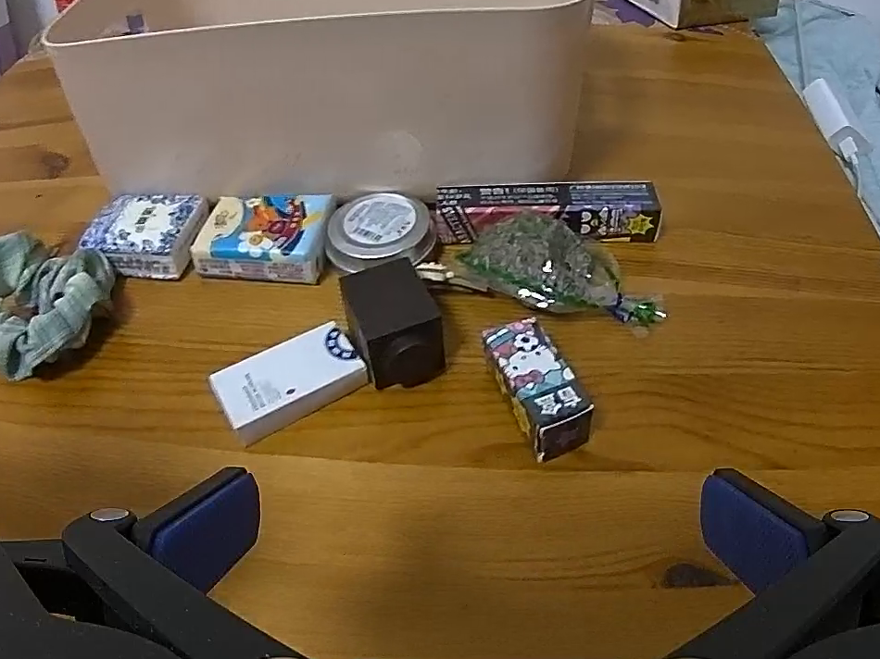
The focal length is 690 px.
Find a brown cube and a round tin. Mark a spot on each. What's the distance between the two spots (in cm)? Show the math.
Brown cube: pixel (395, 334), depth ≈ 26.7 cm
Round tin: pixel (380, 231), depth ≈ 32.4 cm
Difference across the image ≈ 4.9 cm
Depth difference = 32.4 − 26.7 = 5.7 cm
Straight-line distance = √(difference across the image² + depth difference²) = √(4.9² + 5.7²) = 7.5 cm
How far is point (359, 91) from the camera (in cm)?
29.9
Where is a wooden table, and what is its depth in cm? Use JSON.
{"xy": [756, 331], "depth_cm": 30.6}
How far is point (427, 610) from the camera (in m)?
0.219
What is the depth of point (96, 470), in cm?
25.3
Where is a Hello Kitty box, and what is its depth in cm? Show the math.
Pixel: (540, 391)
Edges: (510, 323), (574, 449)
Span in pixels = √((574 − 510)² + (449 − 323)²) = 141 px
True span ≈ 5.6 cm
Depth = focal length × true span ÷ span in pixels = 690 × 5.6 ÷ 141 = 27.4 cm
